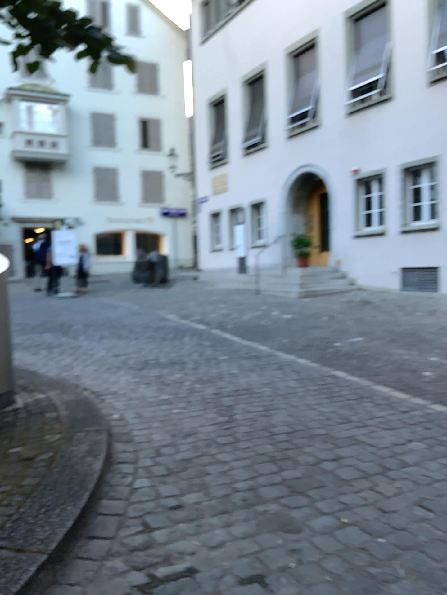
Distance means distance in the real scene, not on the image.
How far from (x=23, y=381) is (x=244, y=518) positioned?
8.47 ft

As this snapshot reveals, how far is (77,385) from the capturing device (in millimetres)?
4277

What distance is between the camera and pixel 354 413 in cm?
409

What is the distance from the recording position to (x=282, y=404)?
4.28 metres

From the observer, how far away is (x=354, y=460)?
10.3 ft

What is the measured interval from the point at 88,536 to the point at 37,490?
393mm

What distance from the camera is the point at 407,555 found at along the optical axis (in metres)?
2.16

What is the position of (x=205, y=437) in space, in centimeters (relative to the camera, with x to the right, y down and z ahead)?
(-12, 99, 344)

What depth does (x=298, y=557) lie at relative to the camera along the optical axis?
6.88 feet

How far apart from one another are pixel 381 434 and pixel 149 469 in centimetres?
174

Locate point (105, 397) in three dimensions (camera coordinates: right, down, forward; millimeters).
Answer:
(-955, 864, 4102)

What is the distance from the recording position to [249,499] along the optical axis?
8.48 ft

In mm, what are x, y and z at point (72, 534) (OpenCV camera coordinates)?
(-633, 1026, 2129)

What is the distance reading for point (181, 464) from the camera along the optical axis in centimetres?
296

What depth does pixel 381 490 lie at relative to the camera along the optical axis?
2744 millimetres
